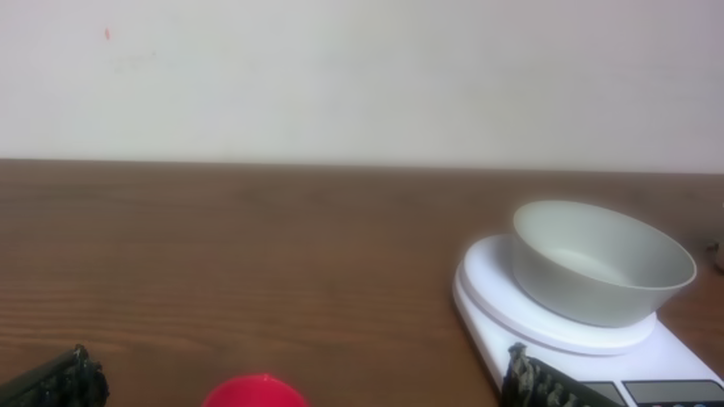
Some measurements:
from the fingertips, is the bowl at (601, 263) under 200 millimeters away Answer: nope
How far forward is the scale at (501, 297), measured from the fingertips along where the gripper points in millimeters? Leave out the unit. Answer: 197
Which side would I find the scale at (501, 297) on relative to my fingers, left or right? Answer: right
